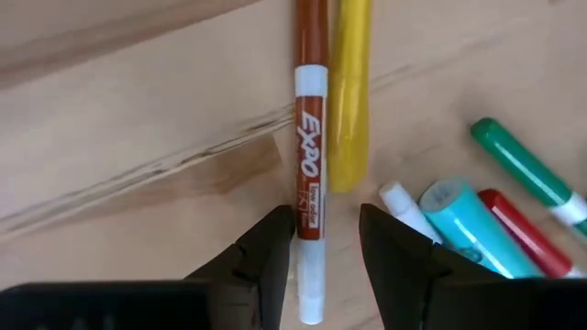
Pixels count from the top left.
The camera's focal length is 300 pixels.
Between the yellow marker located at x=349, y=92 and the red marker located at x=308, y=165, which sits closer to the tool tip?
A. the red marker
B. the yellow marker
A
